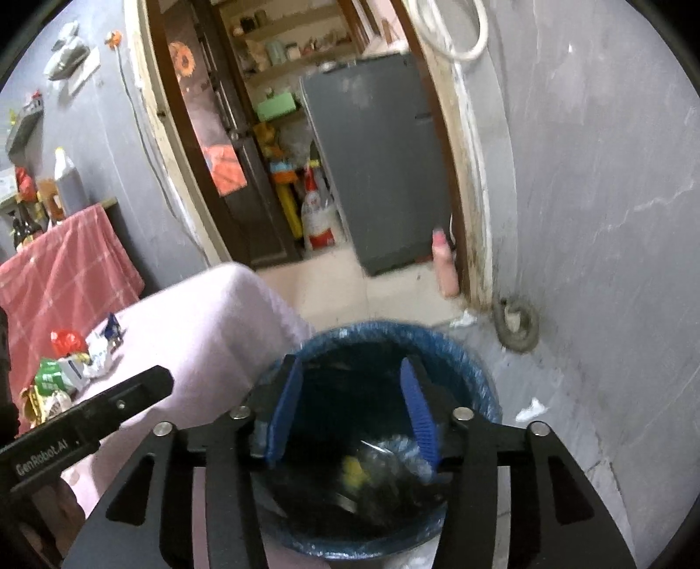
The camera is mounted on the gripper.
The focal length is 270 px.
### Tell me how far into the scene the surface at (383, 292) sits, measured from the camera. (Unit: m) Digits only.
1.047

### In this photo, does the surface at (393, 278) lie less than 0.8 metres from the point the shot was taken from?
no

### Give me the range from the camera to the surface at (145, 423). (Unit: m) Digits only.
0.135

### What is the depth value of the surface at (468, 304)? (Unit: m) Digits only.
0.828

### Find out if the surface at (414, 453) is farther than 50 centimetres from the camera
no

